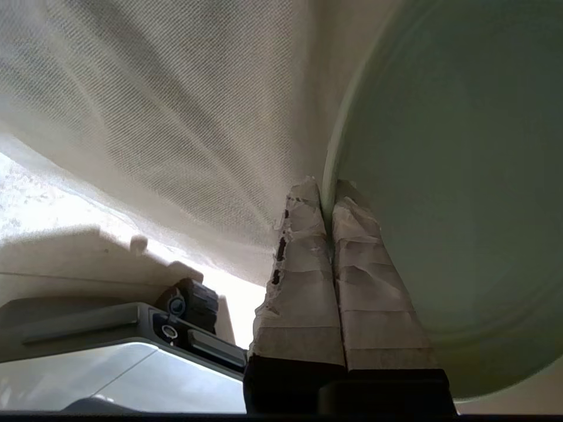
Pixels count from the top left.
Q1. the depth at the point at 272,99?
1. 6.9 cm
2. 11.7 cm
A1. 2

Q2. Is it the case that the point at 155,154 lies farther from the camera than the pale mint-green plate seen at 502,193?
1. No
2. Yes
A2. 1

Q3. What's the camera's distance to the point at 545,215?
1. 18.8 cm
2. 10.5 cm
A3. 1

Q4. The point at 229,155 and the point at 131,261: which one is nearer to the camera?
1. the point at 131,261
2. the point at 229,155
A4. 2

